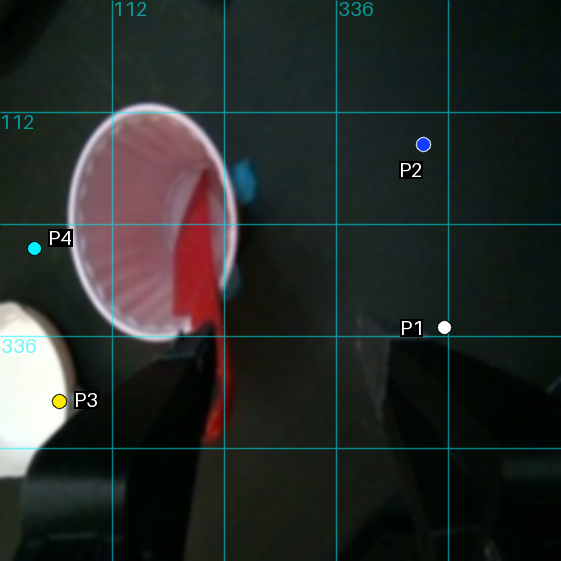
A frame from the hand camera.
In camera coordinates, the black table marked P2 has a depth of 12 inches.
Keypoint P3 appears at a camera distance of 13 inches.
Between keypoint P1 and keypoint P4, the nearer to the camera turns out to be keypoint P1.
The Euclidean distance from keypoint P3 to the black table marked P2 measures 13 inches.
